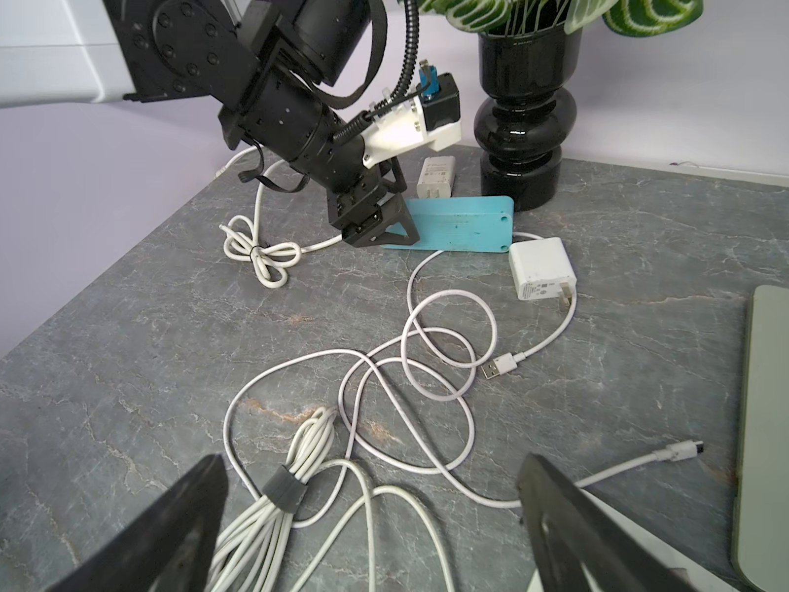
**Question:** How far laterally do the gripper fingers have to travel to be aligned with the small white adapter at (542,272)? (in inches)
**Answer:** 6.3 in right

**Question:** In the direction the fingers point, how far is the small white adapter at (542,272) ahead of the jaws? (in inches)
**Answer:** 8.7 in

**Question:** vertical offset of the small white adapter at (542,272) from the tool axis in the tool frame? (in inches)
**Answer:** 1.5 in down

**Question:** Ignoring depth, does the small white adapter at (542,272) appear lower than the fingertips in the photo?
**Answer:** no

